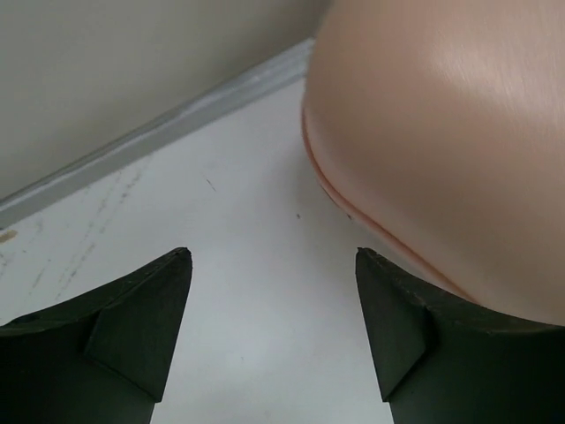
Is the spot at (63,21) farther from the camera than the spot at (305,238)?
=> no
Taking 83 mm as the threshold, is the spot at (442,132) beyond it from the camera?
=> yes
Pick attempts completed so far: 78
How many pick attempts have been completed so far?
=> 78 pick attempts
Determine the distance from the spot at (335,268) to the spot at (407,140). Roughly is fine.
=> The distance is about 211 mm.
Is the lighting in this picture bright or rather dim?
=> Rather dim
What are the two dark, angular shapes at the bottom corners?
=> The gripper's fingers
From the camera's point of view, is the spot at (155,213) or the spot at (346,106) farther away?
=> The spot at (155,213) is the farther one.
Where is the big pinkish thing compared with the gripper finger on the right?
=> It is above the right gripper finger, in the upper right of the view.
